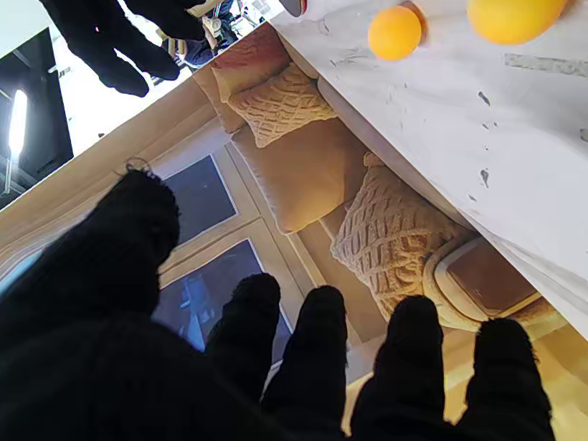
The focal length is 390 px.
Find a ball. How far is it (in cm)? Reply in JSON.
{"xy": [394, 31], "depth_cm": 28.7}
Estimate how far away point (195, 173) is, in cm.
84.6
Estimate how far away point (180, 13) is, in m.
0.28
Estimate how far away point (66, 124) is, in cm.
452.6
